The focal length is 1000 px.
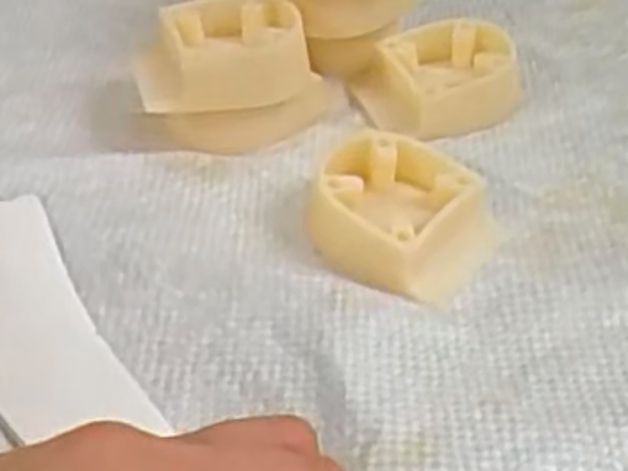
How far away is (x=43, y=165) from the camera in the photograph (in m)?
0.354

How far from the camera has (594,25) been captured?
0.439 metres

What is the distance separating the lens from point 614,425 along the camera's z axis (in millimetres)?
262

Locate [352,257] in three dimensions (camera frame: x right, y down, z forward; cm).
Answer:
(1.2, 0.7, 31.4)

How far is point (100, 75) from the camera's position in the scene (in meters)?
0.399

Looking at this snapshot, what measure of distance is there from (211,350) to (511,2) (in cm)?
25.2

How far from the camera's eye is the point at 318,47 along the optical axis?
39.1 cm

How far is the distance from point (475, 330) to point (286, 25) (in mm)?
136

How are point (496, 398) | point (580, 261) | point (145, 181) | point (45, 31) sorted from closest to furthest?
point (496, 398) < point (580, 261) < point (145, 181) < point (45, 31)

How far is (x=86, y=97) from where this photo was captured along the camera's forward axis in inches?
15.25

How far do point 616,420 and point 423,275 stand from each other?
74 millimetres

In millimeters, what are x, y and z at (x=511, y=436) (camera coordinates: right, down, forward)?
(51, 52, 260)

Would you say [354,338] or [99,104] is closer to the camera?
[354,338]

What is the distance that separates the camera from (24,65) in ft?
1.344

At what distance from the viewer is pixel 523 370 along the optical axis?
0.932 feet

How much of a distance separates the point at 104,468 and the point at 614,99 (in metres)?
0.277

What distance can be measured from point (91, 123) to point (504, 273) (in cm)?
16.1

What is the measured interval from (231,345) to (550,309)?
9.6cm

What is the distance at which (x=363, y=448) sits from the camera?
26.0cm

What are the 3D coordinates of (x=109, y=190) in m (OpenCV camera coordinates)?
(-0.069, -0.016, 0.347)

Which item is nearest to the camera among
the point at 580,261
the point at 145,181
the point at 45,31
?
the point at 580,261

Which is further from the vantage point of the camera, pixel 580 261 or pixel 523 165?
pixel 523 165
